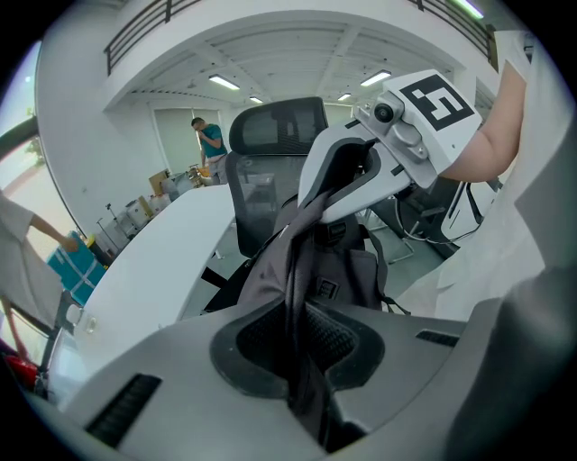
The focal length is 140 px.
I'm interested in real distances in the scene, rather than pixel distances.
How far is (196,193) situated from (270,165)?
71.1 centimetres

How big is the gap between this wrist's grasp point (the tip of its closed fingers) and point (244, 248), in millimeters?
574

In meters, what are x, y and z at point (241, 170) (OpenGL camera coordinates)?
(-0.179, 0.225, -0.477)

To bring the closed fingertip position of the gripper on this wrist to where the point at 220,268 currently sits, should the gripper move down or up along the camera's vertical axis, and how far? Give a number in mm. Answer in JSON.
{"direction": "down", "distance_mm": 327}

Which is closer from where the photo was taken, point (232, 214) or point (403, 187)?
point (403, 187)

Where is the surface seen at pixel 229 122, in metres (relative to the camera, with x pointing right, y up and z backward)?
(-1.920, 3.518, -3.535)

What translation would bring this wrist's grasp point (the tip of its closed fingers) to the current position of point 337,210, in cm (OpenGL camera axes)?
(3.4, 7.0, -0.2)

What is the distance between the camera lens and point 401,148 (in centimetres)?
9.3

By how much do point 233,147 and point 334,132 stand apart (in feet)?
1.400

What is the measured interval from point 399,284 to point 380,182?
135.3cm

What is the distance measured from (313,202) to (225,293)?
1.919ft

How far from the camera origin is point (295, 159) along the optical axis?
0.400 meters

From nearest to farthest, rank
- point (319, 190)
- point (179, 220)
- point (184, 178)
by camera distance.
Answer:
point (319, 190), point (179, 220), point (184, 178)

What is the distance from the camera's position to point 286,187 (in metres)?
0.452

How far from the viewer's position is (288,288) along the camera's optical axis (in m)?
0.097

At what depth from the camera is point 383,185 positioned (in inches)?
3.96

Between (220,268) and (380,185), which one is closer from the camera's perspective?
(380,185)

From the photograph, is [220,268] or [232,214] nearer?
[232,214]

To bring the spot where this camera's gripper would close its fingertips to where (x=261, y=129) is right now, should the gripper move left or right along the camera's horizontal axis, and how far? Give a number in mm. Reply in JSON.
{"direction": "left", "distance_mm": 94}

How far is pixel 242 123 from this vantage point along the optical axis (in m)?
0.367

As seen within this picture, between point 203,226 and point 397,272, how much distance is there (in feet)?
5.029

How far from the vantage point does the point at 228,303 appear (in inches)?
19.35

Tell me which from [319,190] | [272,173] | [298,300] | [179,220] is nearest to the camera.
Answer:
[298,300]

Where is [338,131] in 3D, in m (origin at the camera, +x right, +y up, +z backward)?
(0.050, 0.100, -0.115)

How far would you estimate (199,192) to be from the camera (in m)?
0.849

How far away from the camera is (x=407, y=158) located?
9.4 centimetres

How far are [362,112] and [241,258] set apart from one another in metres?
1.386
